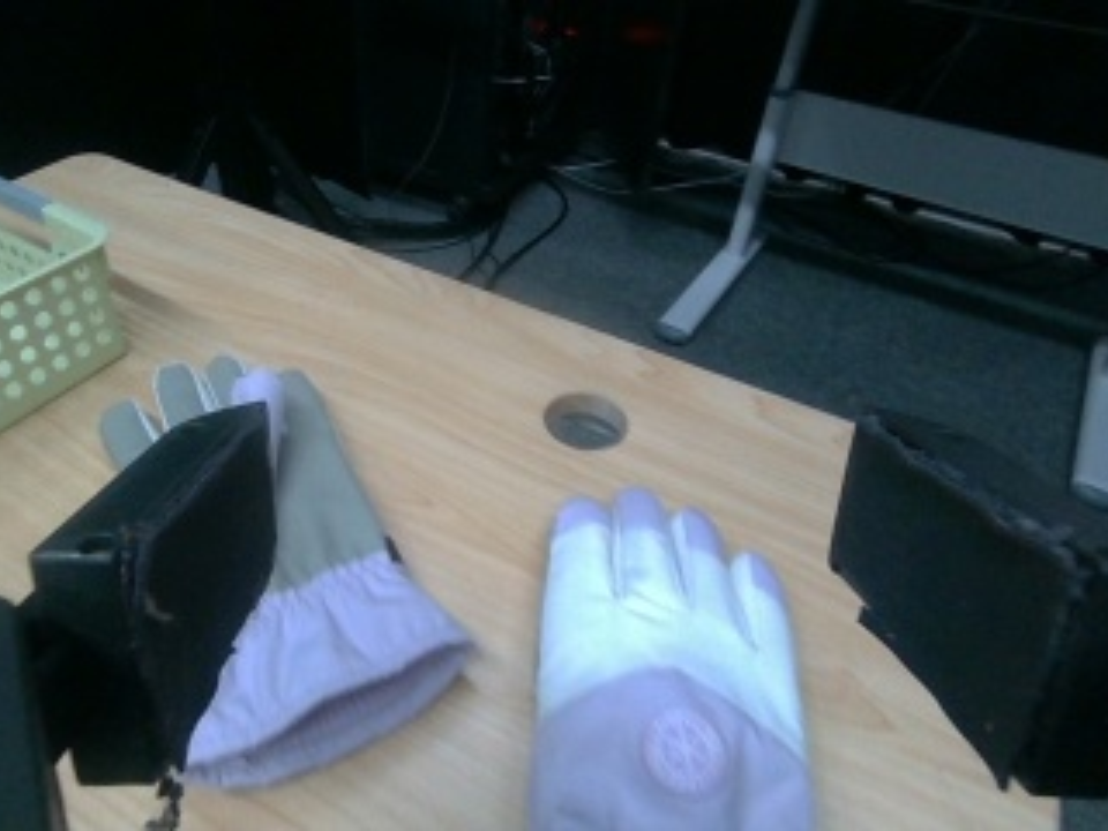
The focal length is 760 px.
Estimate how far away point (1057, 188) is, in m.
1.34
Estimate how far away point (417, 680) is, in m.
0.31
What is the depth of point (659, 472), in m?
0.42
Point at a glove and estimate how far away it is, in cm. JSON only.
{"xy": [666, 753], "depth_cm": 26.0}
